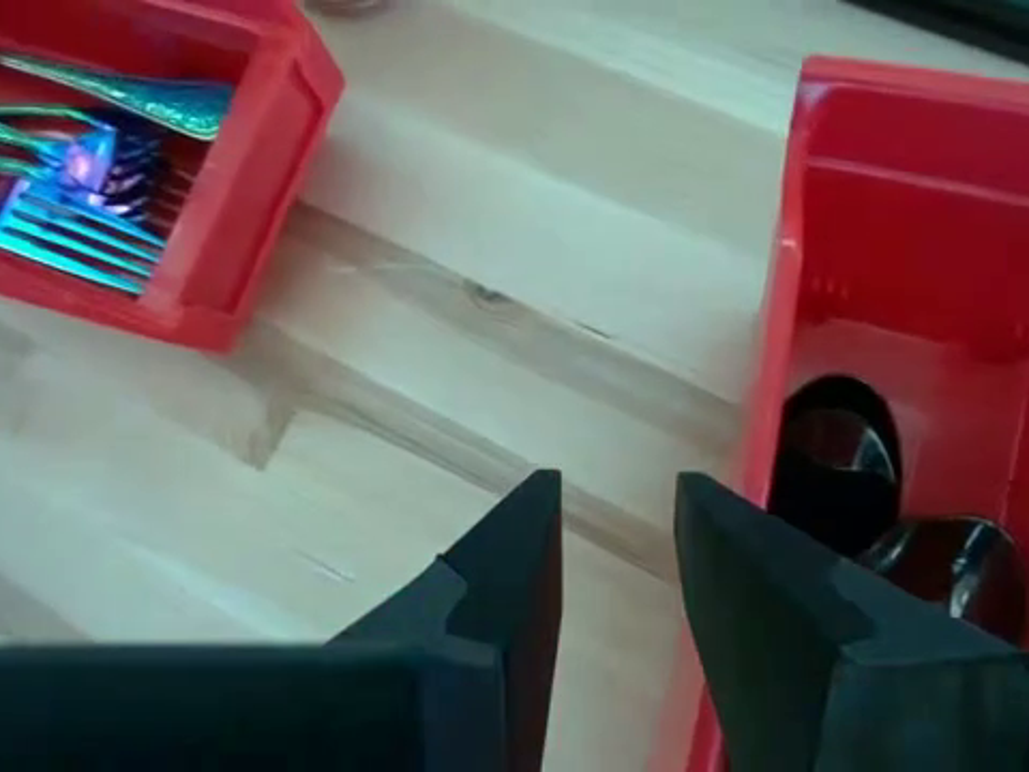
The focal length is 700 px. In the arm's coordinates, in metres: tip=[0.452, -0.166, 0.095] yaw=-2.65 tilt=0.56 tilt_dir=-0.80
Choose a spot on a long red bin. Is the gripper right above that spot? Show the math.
Long red bin: at (1012, 260)
Spot straight below the gripper: (653, 502)
Offset right in the image ≈ 0.082 m
Offset up in the image ≈ 0.053 m
Image right, in the arm's axes = (cos(yaw), sin(yaw)) = (cos(-2.65), sin(-2.65)) = (-0.882, -0.472)
Image up, in the arm's axes = (-sin(yaw), cos(yaw)) = (0.472, -0.882)
Move = offset right * image right + offset up * image up = 0.082 * (-0.882, -0.472) + 0.053 * (0.472, -0.882) = (-0.047, -0.085) m
Goal = tip + move = (0.452, -0.166) + (-0.047, -0.085) = (0.405, -0.251) m
Length of the move = sqrt((-0.047)^2 + (-0.085)^2) = 0.097 m
Lined up (within 0.02 m)? 0.097 >= 0.02, so no
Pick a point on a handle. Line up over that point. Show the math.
Handle: at (187, 106)
Spot straight below the gripper: (653, 502)
Offset right in the image ≈ -0.150 m
Offset up in the image ≈ 0.130 m
Image right, in the arm's axes = (cos(yaw), sin(yaw)) = (cos(-2.65), sin(-2.65)) = (-0.882, -0.472)
Image up, in the arm's axes = (-sin(yaw), cos(yaw)) = (0.472, -0.882)
Move = offset right * image right + offset up * image up = -0.150 * (-0.882, -0.472) + 0.130 * (0.472, -0.882) = (0.194, -0.044) m
Goal = tip + move = (0.452, -0.166) + (0.194, -0.044) = (0.646, -0.210) m
Length of the move = sqrt(0.194^2 + (-0.044)^2) = 0.199 m
Lined up before the move (within 0.02 m)? 0.199 >= 0.02, so no
